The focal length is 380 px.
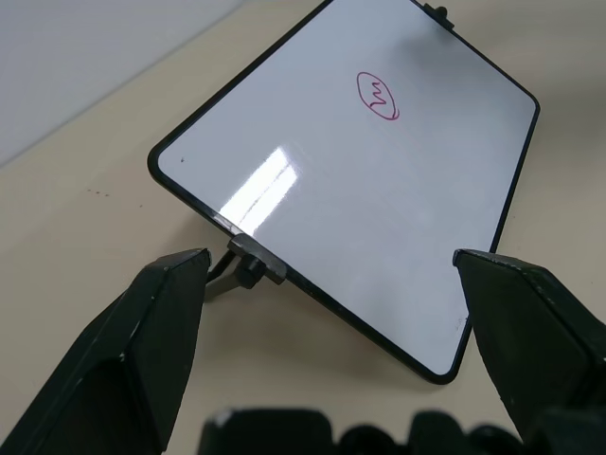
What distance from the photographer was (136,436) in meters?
0.07

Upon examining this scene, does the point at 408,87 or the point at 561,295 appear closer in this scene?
the point at 561,295

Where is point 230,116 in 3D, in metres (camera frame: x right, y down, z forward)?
(-0.034, -0.054, 0.178)

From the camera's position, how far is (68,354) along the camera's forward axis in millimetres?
61

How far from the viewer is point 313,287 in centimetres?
16.3

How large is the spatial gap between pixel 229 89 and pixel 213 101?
0.038 ft

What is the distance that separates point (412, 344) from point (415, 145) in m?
0.12

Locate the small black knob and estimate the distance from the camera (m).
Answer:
(251, 269), 0.143 m

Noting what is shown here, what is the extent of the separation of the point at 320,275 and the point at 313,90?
0.10 m

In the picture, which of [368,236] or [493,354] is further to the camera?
[368,236]

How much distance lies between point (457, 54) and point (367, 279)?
205 millimetres

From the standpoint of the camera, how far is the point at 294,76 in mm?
201

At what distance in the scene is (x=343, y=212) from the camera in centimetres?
18.4

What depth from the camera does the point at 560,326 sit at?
0.06m

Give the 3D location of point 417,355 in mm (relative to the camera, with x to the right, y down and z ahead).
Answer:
(53, 59, 172)

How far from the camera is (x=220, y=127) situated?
0.17 metres

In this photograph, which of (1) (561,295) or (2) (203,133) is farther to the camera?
(2) (203,133)

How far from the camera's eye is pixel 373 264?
181 mm
